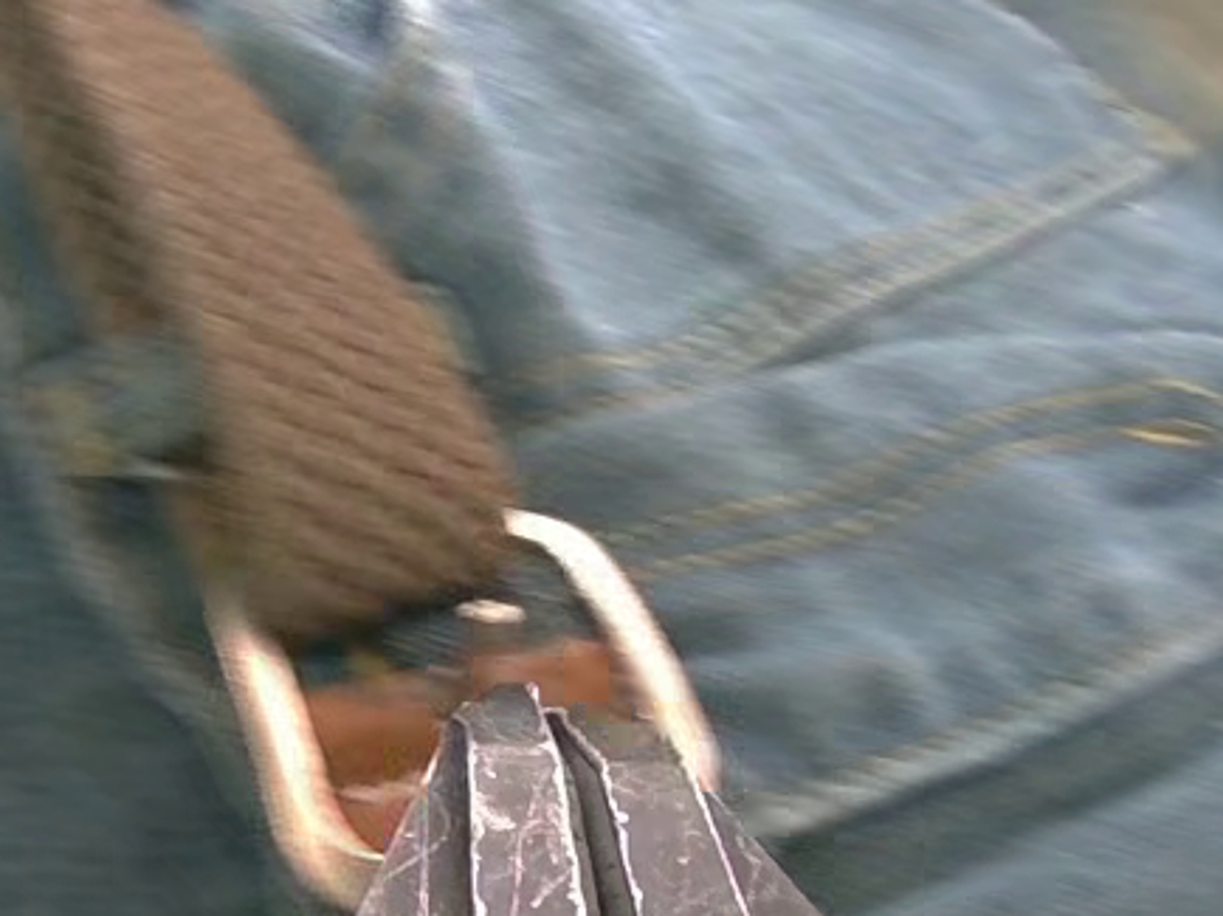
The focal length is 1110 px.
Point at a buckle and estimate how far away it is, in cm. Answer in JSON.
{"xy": [325, 852], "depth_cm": 9.9}
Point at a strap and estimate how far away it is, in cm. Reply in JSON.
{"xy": [356, 486], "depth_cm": 11.6}
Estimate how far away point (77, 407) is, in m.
0.127
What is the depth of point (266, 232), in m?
0.124
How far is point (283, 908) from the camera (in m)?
0.110
